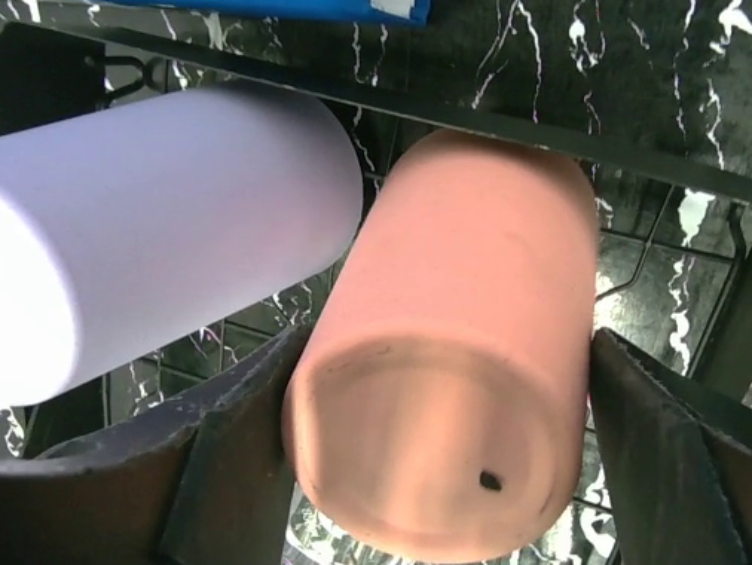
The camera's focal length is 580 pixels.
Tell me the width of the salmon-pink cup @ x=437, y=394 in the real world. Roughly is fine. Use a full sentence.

A gripper closing on the salmon-pink cup @ x=437, y=394 needs an opening of about 6 cm.

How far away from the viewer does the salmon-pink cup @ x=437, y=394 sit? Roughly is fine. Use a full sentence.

Relative to the camera, the salmon-pink cup @ x=437, y=394 sits at a depth of 11 cm.

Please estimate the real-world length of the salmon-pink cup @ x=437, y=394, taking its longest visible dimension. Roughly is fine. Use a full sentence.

The overall length of the salmon-pink cup @ x=437, y=394 works out to 11 cm.

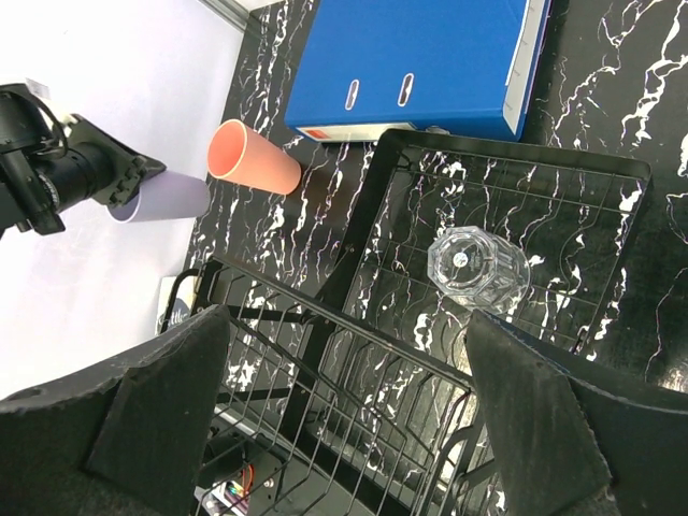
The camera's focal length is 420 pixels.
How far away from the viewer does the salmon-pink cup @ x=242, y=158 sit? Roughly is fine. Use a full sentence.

Relative to the camera, the salmon-pink cup @ x=242, y=158 sits at a depth of 57 cm.

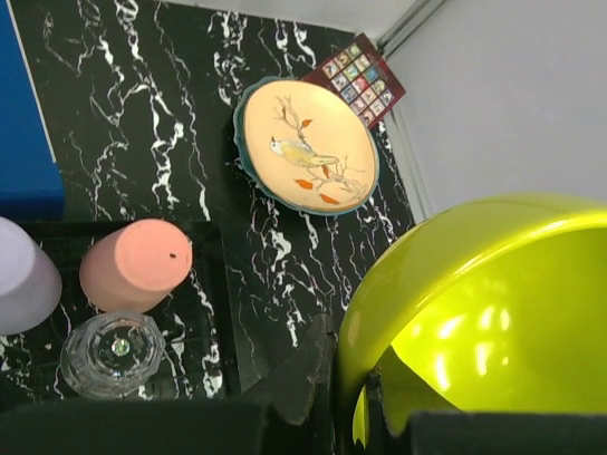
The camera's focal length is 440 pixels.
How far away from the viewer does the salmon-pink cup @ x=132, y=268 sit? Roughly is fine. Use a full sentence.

Relative to the camera, the salmon-pink cup @ x=132, y=268 sits at a depth of 34 cm.

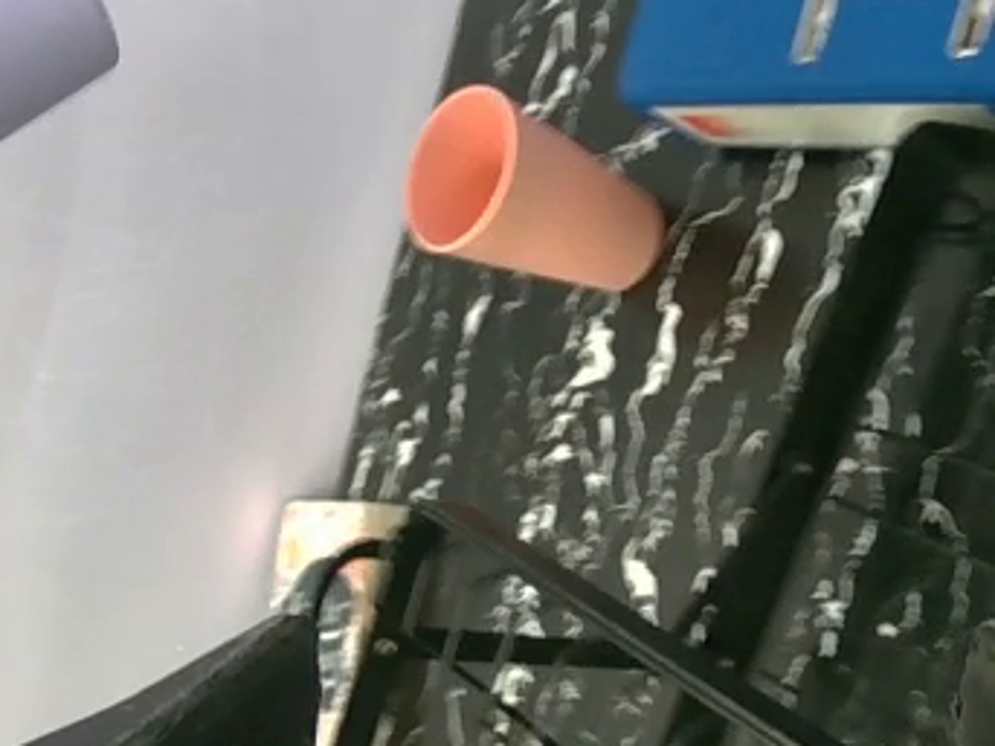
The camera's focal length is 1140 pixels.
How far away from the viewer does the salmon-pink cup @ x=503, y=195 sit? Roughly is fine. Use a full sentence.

Relative to the camera, the salmon-pink cup @ x=503, y=195 sits at a depth of 55 cm.

